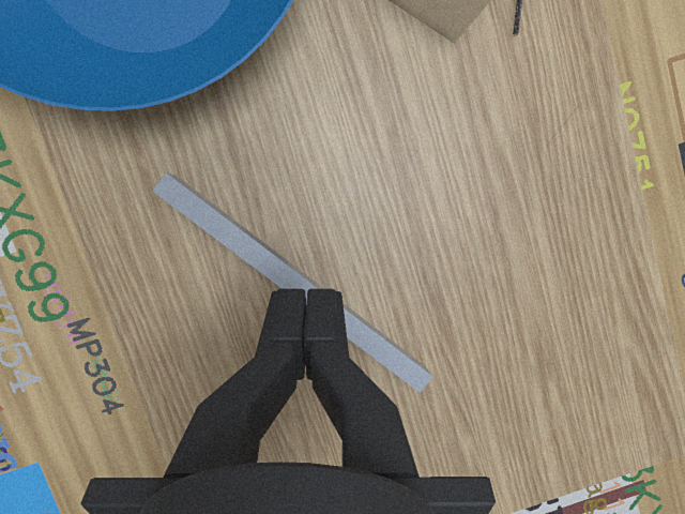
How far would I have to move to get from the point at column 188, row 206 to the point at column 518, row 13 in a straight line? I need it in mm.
197
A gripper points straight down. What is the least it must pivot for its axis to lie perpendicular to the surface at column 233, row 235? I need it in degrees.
1
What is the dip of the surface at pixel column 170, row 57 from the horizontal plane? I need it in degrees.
45
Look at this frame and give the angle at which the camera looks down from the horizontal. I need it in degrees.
83
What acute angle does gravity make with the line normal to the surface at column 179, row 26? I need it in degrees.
0
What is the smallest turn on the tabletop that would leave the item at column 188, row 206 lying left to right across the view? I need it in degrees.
38
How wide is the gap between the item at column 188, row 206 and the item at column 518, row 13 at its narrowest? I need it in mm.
168
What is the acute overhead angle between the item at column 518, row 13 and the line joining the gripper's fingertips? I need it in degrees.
85
